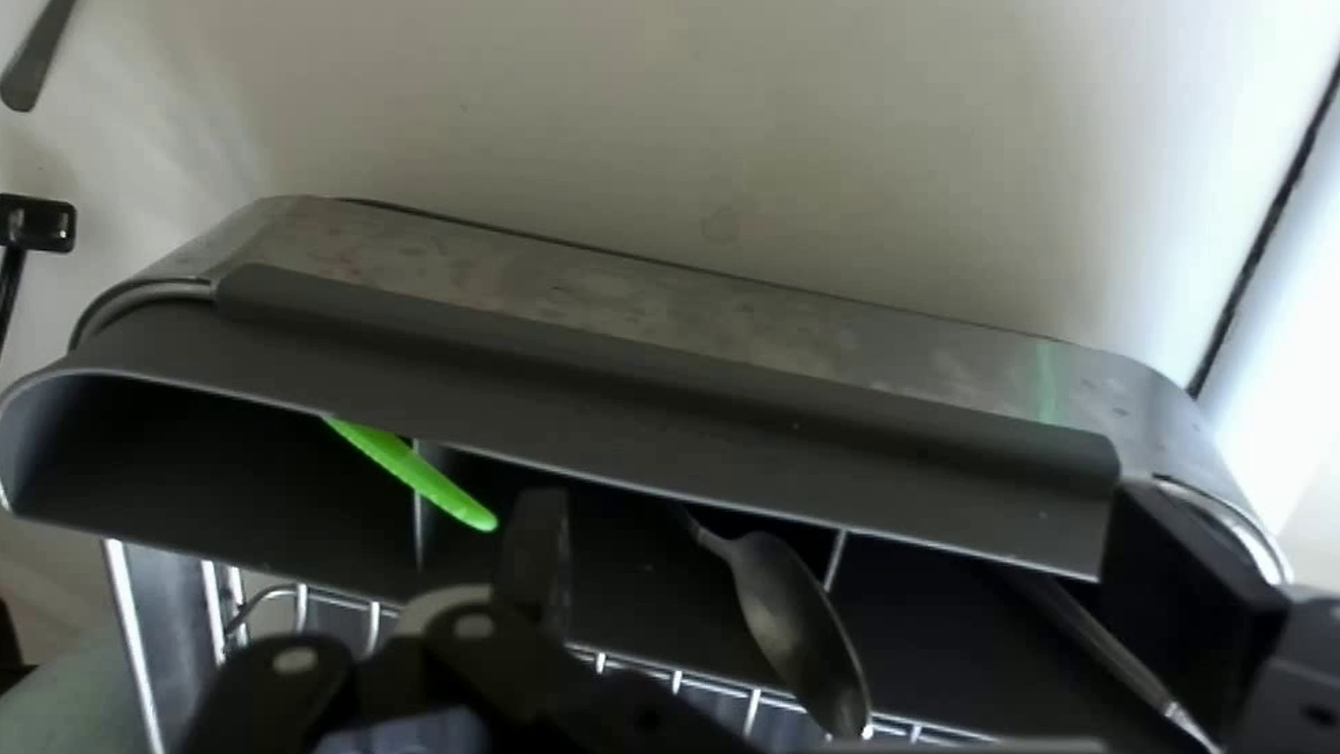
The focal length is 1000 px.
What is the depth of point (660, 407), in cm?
21.4
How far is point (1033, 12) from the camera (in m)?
0.29
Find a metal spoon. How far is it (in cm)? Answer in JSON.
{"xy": [786, 607], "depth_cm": 22.9}
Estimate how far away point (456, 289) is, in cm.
24.5
